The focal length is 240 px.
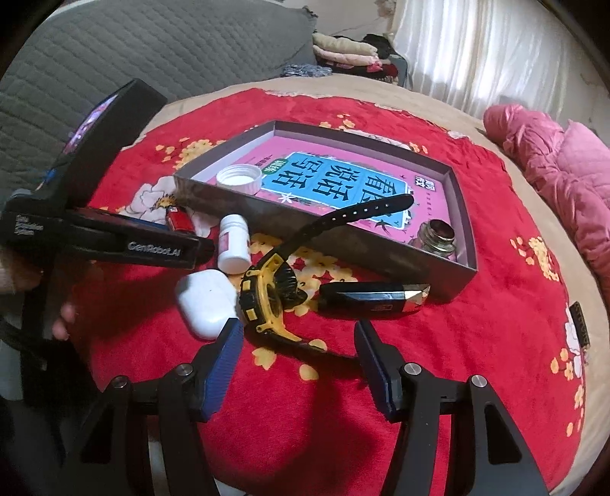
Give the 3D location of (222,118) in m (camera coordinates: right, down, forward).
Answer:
(-0.175, -0.320, 0.435)

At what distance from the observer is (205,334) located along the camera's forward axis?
134 mm

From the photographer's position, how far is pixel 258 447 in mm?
99

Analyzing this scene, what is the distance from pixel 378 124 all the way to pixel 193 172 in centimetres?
39.4

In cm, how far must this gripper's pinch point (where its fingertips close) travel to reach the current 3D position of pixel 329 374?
3.6

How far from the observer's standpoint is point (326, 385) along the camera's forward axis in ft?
0.41

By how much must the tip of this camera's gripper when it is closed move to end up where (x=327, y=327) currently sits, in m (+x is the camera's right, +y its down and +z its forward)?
(0.017, 0.009, 0.029)

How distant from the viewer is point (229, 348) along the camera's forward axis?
0.09 metres

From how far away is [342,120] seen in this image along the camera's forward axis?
16.23 inches

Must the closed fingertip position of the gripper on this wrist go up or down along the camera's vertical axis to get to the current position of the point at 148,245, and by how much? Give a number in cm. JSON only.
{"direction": "up", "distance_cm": 4.5}

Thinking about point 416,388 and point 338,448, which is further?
point 338,448

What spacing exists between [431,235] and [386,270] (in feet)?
0.16

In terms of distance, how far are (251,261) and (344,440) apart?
5.93 inches

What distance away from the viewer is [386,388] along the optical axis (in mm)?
69

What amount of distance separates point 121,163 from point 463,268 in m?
0.48

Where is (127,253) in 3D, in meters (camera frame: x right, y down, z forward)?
(-0.086, -0.004, 0.094)

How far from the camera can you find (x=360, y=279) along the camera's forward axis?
18.4 cm

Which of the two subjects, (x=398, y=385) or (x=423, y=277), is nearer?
(x=398, y=385)

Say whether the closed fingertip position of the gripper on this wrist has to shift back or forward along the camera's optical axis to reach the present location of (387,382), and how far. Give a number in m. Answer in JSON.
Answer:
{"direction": "back", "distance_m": 0.059}

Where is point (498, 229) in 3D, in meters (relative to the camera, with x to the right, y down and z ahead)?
(0.280, -0.045, 0.244)

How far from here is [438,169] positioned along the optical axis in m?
0.29

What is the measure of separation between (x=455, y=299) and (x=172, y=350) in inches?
8.85

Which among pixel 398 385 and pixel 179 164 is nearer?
pixel 398 385

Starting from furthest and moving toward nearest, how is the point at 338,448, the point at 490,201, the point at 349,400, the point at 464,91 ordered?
the point at 464,91 > the point at 490,201 > the point at 349,400 > the point at 338,448

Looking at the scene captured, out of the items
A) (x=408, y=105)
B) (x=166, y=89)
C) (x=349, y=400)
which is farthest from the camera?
(x=408, y=105)

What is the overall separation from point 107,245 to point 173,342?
0.08 meters

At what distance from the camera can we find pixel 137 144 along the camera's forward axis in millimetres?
336
